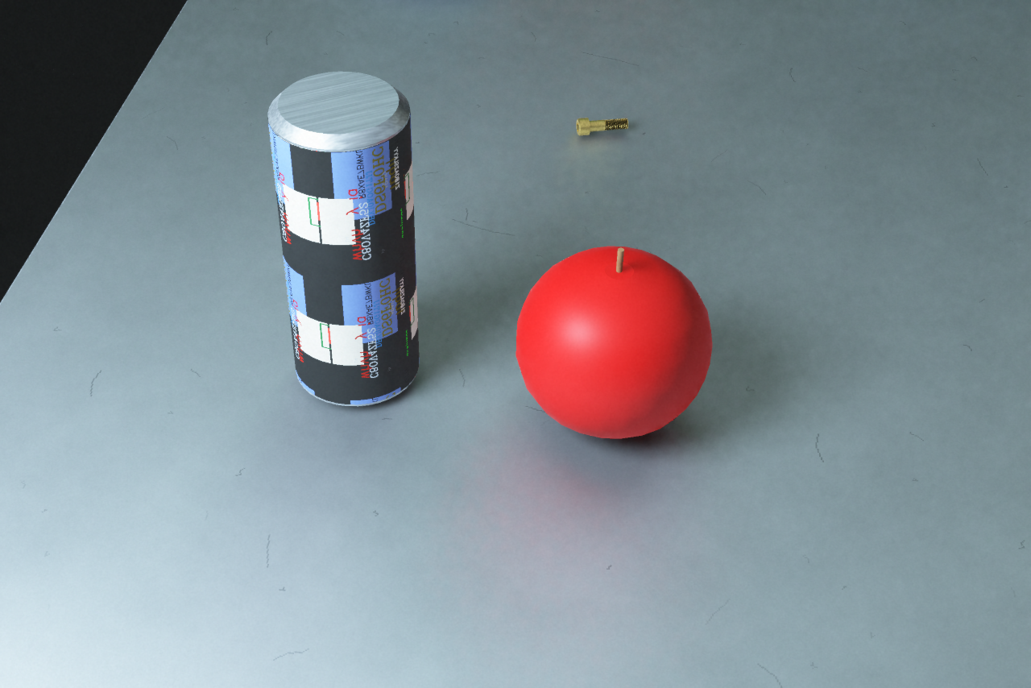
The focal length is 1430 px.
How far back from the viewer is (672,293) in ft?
1.817

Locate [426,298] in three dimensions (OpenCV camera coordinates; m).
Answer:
(-0.041, -0.021, 0.658)

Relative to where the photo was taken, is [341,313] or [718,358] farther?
[718,358]

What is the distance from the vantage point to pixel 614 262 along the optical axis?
0.560m

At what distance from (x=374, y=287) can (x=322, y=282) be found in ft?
0.067

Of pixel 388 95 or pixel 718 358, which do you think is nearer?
pixel 388 95

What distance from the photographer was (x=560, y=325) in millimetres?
548

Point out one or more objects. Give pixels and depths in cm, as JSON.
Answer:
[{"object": "can", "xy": [347, 234], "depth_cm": 53.8}]

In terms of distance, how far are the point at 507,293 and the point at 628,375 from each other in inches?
5.24

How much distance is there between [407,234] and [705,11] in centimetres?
39.0

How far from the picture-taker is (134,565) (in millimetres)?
533

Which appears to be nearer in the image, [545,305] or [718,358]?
[545,305]

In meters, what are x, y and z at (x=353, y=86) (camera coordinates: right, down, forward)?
(-0.061, -0.097, 0.540)

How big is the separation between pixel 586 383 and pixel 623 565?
0.070 metres

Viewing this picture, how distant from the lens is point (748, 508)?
561mm

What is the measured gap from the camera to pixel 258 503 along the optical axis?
55.8 cm

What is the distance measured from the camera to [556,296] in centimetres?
55.4

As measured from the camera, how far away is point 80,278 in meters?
0.665
